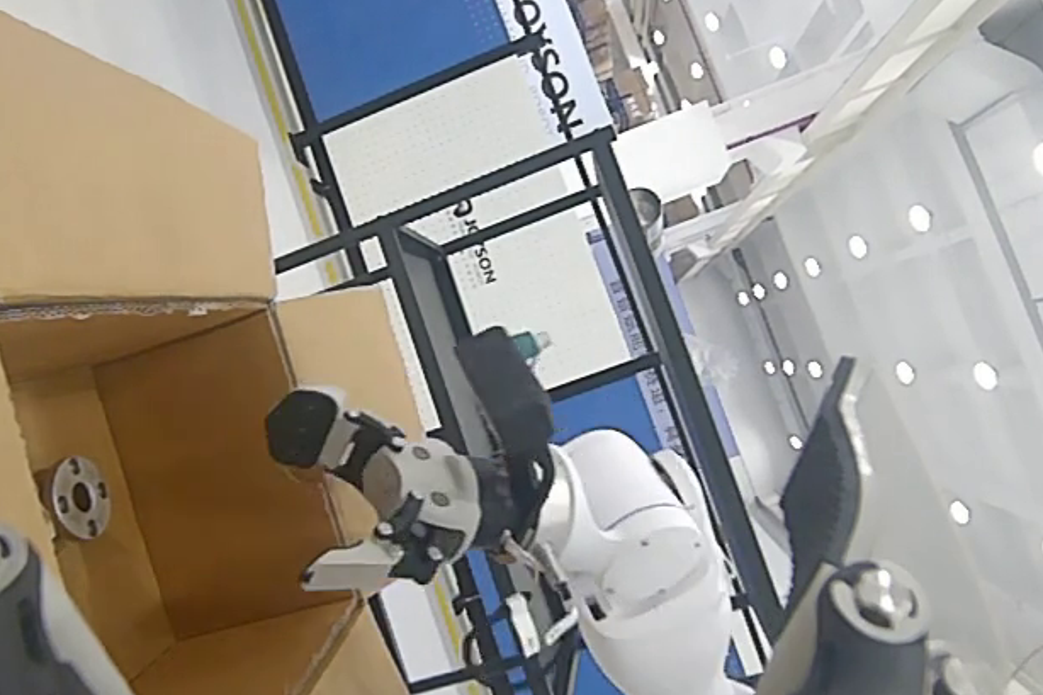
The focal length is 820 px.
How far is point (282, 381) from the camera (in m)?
0.594
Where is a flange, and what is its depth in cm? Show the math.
Pixel: (85, 493)
Endpoints: (64, 460), (93, 539)
Size in pixels = √((93 − 64)² + (539 − 460)²) = 84 px
Real size ≈ 5.5 cm
Depth = focal length × real size / size in pixels = 820 × 5.5 / 84 = 53.7 cm
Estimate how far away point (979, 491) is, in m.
5.497
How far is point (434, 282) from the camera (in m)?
1.361
